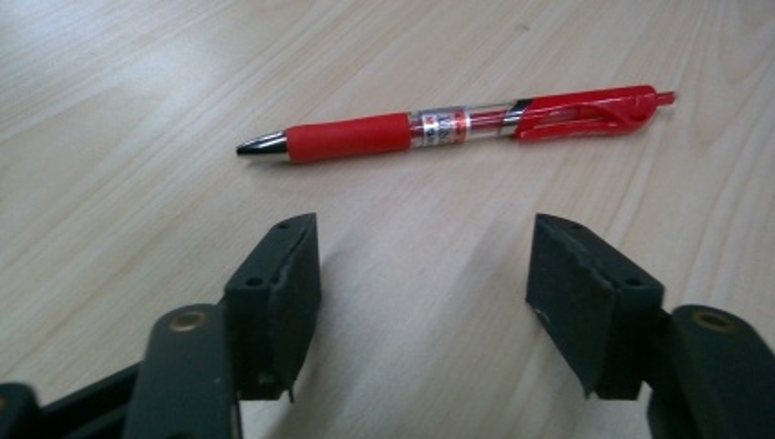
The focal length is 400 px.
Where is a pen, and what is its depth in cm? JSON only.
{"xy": [609, 112], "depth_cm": 13.0}
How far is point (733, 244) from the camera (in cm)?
11.5
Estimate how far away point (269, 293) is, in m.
0.06
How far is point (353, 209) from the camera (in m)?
0.12
